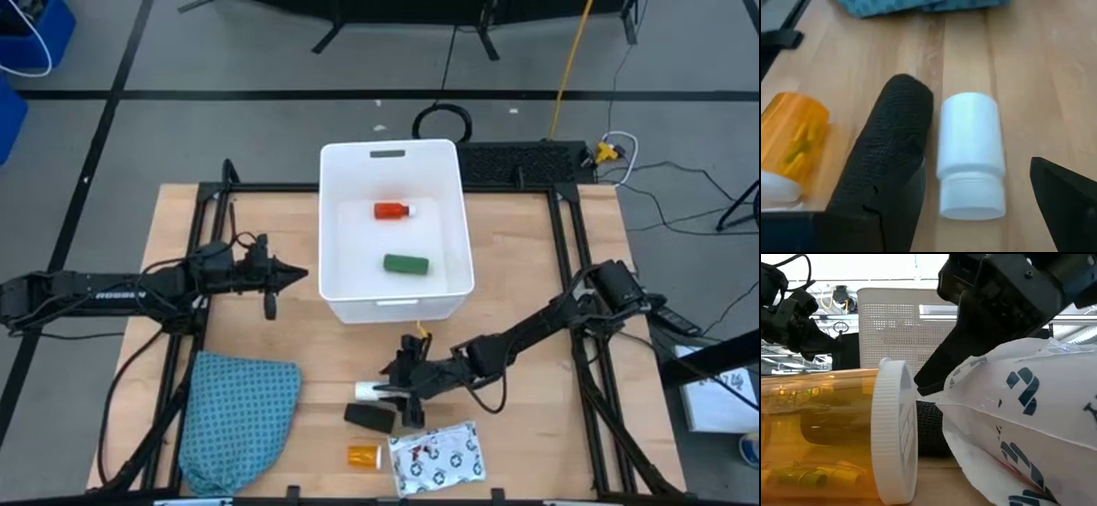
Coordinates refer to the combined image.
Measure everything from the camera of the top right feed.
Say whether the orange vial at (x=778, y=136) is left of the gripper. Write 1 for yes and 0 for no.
1

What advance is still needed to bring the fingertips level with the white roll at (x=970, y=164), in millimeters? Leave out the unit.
6

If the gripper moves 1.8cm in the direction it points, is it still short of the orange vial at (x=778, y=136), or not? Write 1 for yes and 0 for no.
1

